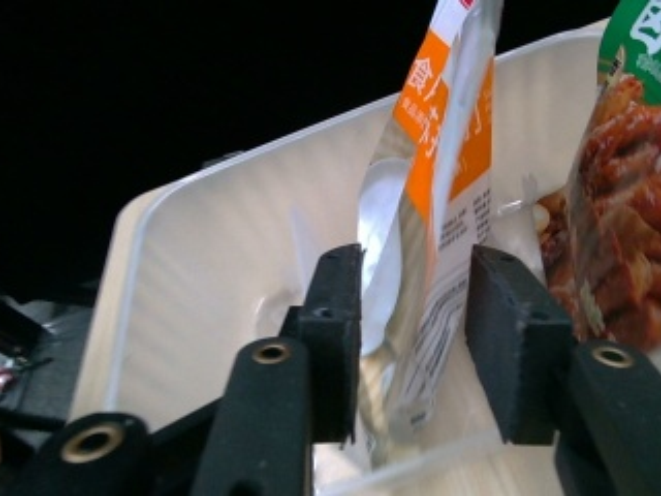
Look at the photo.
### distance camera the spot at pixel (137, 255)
~19.8 cm

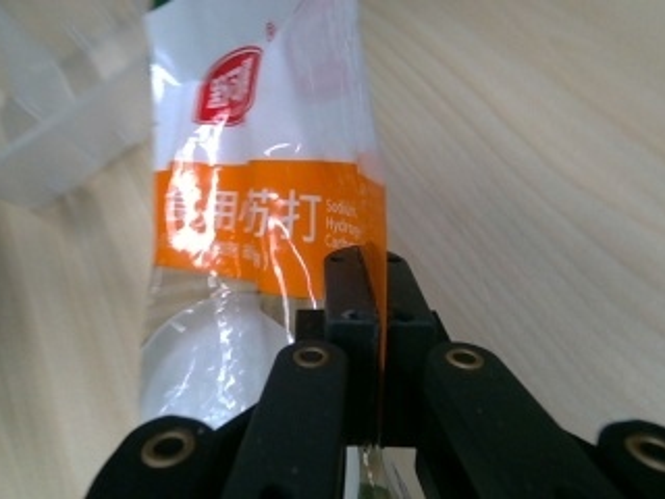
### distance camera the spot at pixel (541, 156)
~21.3 cm

